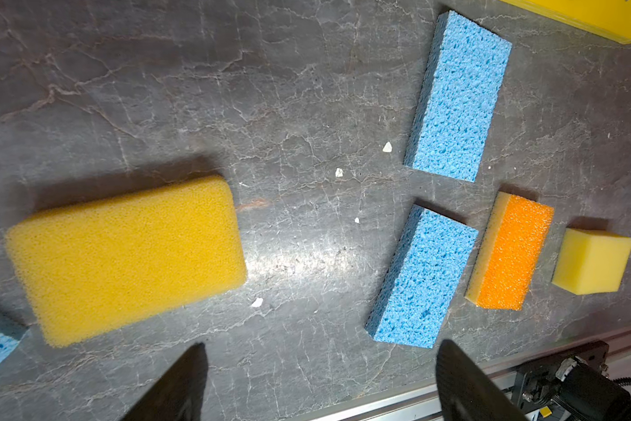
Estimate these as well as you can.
Query: Now find how far the thick yellow sponge near [121, 258] is from the blue sponge near [469, 56]. Report lengths in inches.
Result: Somewhere around 11.3 inches.
Query: Say which is more distant from the camera: the thick yellow sponge near [121, 258] or the blue sponge near [469, 56].
Result: I'd go with the blue sponge.
Query: What's the minimum gripper opening that fits around the thick yellow sponge near [121, 258]? Report lengths in inches.
Result: 2.8 inches or so.
